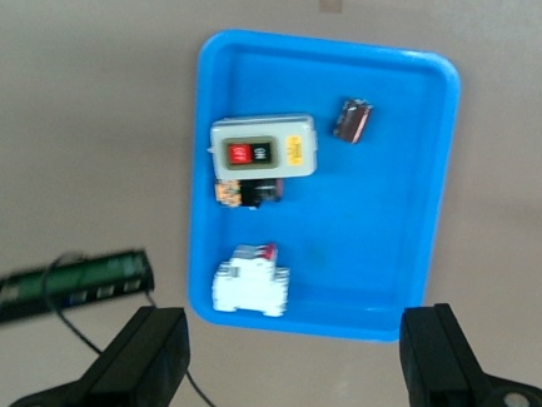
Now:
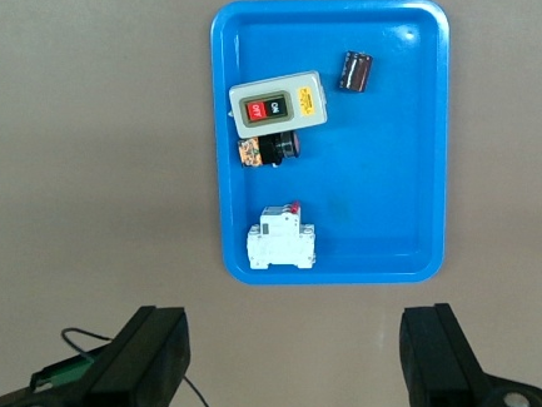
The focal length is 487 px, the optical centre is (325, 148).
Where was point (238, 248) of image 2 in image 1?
[204, 285]
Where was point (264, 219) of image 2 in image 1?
[236, 262]
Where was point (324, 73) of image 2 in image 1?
[319, 116]
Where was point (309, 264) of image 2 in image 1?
[279, 312]
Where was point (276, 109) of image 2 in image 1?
[261, 155]
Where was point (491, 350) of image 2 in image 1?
out of view
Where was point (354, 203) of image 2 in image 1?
[333, 252]
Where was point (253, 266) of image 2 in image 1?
[218, 307]
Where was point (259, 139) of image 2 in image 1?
[239, 181]
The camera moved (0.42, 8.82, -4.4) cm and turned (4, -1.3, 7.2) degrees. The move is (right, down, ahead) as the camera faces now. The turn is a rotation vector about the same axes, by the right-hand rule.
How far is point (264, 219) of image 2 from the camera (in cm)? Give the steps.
In image 1: (236, 262)
Lens distortion: small
With the camera's turn undone = (236, 262) rotated by (-4, 1.3, -7.2) degrees = (263, 308)
Parallax in y = 308 - 219 = 89 px
Pixels from centre = 308 - 148 = 160 px
Depth = (focal length * move down - pixels from centre * move ahead) / parallax = (487 * 8.82 - 160 * (-4.4)) / 89 = (4295.34 - (-704)) / 89 = 4999.34 / 89 = 56.2 cm
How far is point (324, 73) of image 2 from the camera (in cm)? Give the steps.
In image 1: (319, 116)
Lens distortion: small
With the camera's turn undone = (319, 116) rotated by (-4, 1.3, -7.2) degrees = (328, 150)
Parallax in y = 150 - 73 = 77 px
Pixels from centre = 150 - 148 = 2 px
Depth = (focal length * move down - pixels from centre * move ahead) / parallax = (487 * 8.82 - 2 * (-4.4)) / 77 = (4295.34 - (-8.8)) / 77 = 4304.14 / 77 = 55.9 cm
